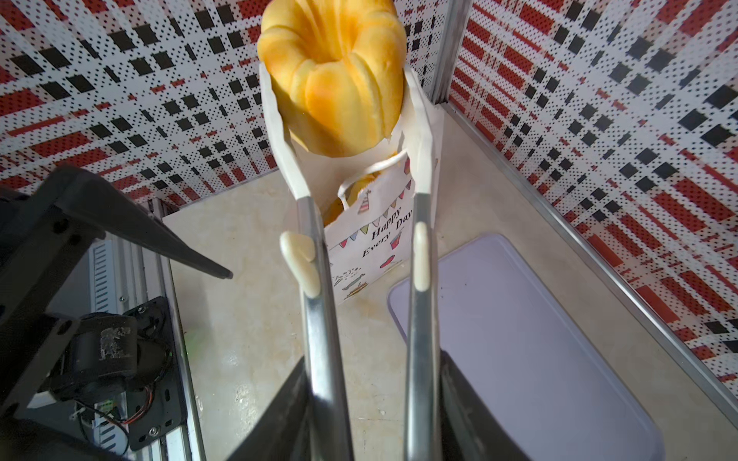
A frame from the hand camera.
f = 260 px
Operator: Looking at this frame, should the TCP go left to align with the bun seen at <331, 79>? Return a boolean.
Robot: true
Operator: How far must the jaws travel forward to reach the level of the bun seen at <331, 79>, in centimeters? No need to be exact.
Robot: 8cm
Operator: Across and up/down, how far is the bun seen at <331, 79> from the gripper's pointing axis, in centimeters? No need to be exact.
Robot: left: 2cm, up: 9cm
